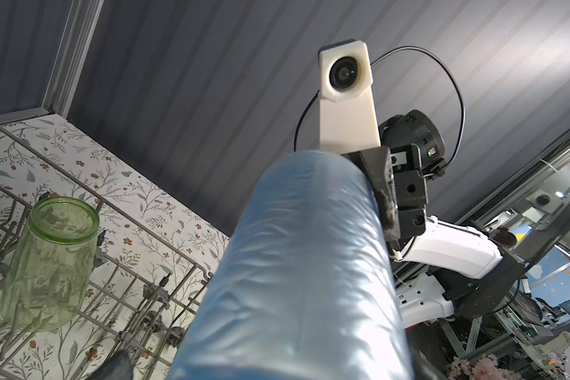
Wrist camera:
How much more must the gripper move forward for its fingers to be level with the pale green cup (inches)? 6.1 inches
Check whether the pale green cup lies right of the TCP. No
